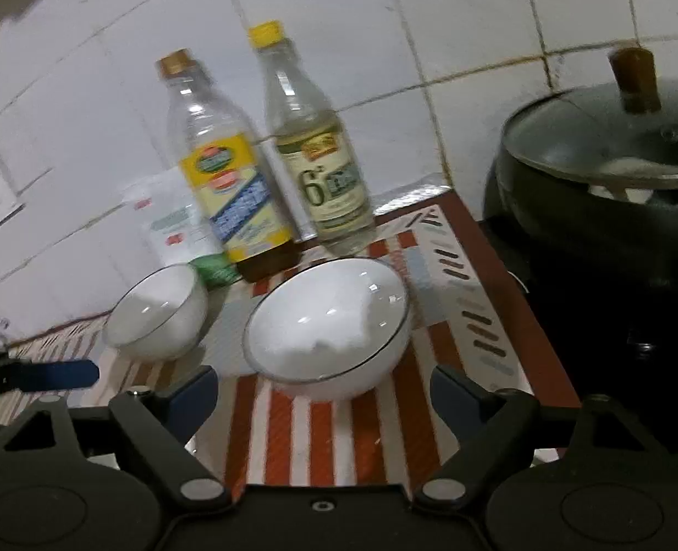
In terms of depth, which comes first from the camera: point (227, 228) or point (508, 343)? Answer: point (508, 343)
Tell me: point (176, 130) or point (100, 330), which is nearer the camera? Answer: point (176, 130)
Need depth of point (529, 423) from the camera. I need it in centimeters. Answer: 7.7
In this picture, how far from the camera is point (139, 512) in centimeters? Answer: 4.7
